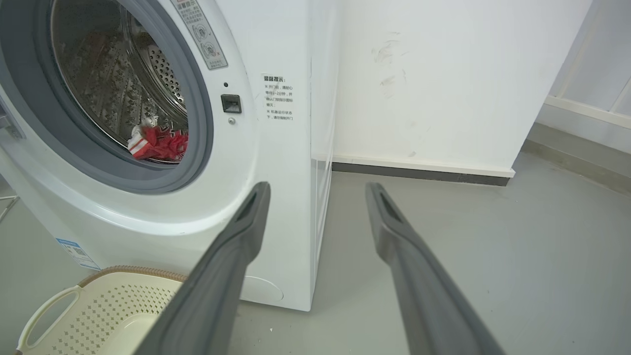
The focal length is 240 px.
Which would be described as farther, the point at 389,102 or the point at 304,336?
the point at 389,102

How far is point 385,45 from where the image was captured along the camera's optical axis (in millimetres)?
743

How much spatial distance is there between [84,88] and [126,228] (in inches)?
13.86

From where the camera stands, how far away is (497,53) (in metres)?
0.701

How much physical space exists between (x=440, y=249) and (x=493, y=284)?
0.477 ft

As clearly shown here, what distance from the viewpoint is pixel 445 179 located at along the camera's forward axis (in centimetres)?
95.3

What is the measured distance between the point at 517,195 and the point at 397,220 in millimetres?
1080

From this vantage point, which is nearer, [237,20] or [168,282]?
[237,20]

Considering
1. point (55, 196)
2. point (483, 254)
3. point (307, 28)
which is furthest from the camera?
point (483, 254)

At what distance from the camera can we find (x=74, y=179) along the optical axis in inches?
16.72

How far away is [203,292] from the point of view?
2.43 inches

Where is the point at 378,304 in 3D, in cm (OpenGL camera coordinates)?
(15.3, -30.7, -56.7)

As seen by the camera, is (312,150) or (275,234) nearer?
(312,150)

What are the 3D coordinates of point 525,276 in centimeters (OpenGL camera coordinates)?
(56.2, -27.0, -61.8)

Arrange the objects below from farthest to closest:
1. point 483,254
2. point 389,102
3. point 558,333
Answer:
point 389,102 → point 483,254 → point 558,333

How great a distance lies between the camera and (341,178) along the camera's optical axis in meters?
0.989

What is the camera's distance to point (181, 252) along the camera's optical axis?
0.463 m

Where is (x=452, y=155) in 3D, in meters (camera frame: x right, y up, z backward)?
(0.517, 0.070, -0.893)

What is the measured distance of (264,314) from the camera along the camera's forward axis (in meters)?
0.550

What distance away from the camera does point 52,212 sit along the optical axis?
470 mm

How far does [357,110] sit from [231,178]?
626mm

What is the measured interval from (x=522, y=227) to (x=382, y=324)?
58.5cm

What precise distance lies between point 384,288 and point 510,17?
0.810m
